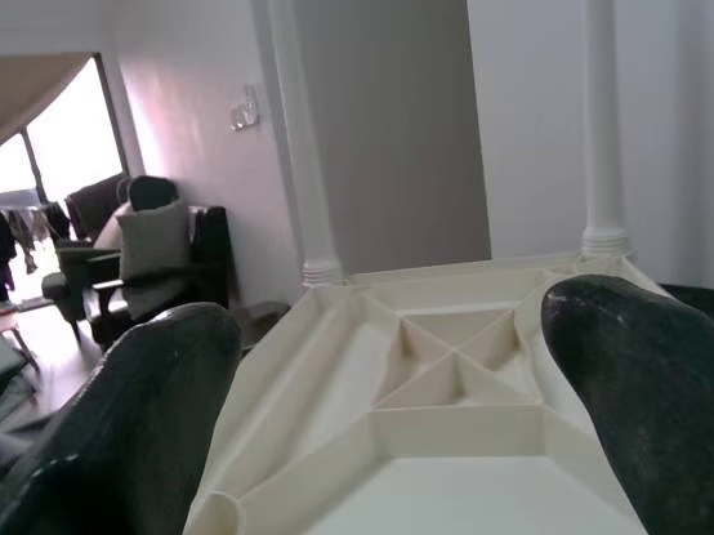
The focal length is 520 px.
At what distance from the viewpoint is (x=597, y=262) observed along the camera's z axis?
54.6cm

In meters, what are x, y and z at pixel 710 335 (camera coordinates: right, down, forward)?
(0.047, 0.009, 0.068)

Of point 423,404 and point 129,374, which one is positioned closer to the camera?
point 129,374

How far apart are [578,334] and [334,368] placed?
0.378 m

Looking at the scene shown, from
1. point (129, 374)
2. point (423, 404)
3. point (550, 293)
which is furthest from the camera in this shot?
point (423, 404)

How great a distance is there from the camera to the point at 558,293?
0.095 m

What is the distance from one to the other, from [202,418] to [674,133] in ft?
2.038

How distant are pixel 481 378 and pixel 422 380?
40mm

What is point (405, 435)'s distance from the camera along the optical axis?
31.2cm

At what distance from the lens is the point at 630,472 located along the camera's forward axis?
0.076 metres

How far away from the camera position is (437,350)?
0.403 metres

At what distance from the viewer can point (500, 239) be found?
0.813 m

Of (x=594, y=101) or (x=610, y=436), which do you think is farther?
(x=594, y=101)

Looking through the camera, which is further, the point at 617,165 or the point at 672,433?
the point at 617,165

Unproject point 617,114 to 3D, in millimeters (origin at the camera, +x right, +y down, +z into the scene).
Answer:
(261, -153, 516)

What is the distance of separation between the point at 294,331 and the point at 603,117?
1.215 ft

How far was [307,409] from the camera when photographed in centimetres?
38.2

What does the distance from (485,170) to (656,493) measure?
0.794m

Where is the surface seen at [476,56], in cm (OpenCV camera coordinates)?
(18.9, -33.4, 81.5)

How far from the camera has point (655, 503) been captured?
0.072 metres

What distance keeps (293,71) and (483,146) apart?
0.374 metres

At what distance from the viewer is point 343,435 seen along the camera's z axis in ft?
0.997

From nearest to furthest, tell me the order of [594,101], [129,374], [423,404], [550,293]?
[129,374] < [550,293] < [423,404] < [594,101]
